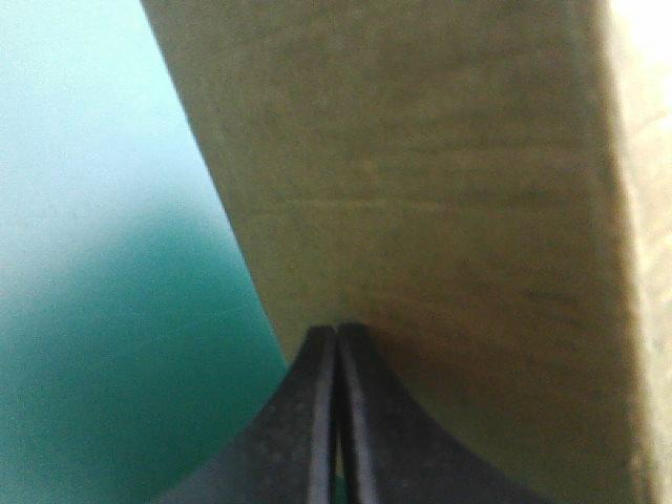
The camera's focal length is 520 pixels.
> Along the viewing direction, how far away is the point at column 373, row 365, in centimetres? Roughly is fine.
10 centimetres
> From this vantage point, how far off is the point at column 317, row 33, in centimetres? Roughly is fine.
9 centimetres
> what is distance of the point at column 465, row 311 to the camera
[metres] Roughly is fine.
0.09 metres
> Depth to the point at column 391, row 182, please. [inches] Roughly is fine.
4 inches
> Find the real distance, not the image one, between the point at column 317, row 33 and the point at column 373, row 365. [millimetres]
60 millimetres
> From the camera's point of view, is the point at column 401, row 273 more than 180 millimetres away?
no
